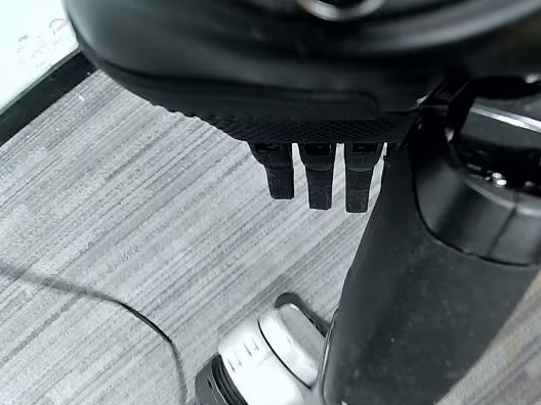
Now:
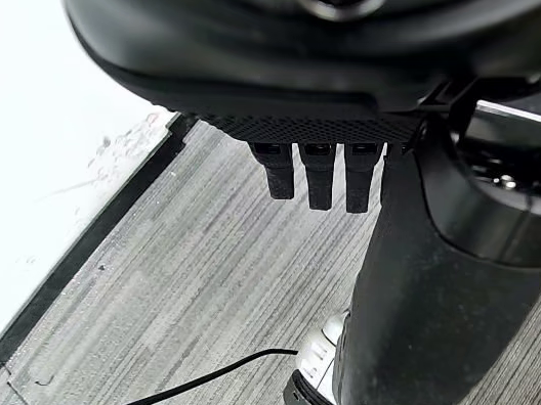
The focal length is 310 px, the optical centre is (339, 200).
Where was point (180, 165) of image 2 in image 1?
[92, 89]
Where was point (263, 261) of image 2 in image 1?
[169, 230]
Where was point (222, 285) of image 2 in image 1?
[117, 246]
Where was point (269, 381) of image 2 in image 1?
[150, 355]
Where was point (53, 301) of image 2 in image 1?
out of view
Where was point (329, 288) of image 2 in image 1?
[233, 278]
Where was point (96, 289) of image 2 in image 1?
out of view
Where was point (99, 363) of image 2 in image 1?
out of view
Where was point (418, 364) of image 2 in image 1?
on the gripper
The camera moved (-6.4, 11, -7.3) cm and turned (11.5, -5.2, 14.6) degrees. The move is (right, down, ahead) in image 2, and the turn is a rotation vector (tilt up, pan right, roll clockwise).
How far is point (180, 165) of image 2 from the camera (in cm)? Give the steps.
In image 1: (92, 89)
Lens distortion: small
Corrected for the turn = (92, 89) rotated by (-11.5, 5.2, -14.6) degrees = (131, 215)
Disparity in y = 215 - 165 = 50 px
Pixels from centre = 215 - 200 = 15 px
Depth = (focal length · move down - pixels from centre · move ahead) / disparity = (310 · 11 - 15 · (-7.3)) / 50 = (3410 - (-109.5)) / 50 = 3519.5 / 50 = 70.4 cm
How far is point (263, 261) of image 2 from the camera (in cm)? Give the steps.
In image 1: (169, 230)
Lens distortion: small
Corrected for the turn = (169, 230) rotated by (-11.5, 5.2, -14.6) degrees = (217, 331)
Disparity in y = 331 - 261 = 70 px
Pixels from centre = 331 - 200 = 131 px
Depth = (focal length · move down - pixels from centre · move ahead) / disparity = (310 · 11 - 131 · (-7.3)) / 70 = (3410 - (-956.3)) / 70 = 4366.3 / 70 = 62.4 cm
